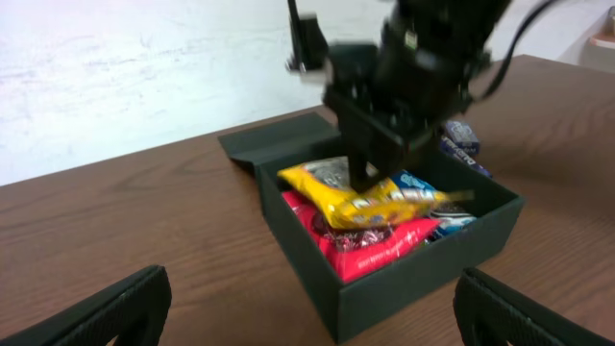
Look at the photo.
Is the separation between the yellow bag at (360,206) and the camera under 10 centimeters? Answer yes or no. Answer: no
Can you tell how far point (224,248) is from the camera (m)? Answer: 0.351 meters
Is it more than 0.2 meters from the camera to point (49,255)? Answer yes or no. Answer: yes
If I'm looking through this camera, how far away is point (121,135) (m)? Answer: 0.535 meters
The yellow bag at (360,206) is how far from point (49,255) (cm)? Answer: 35.7 centimeters
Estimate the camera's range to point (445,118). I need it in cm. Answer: 20.0 centimeters
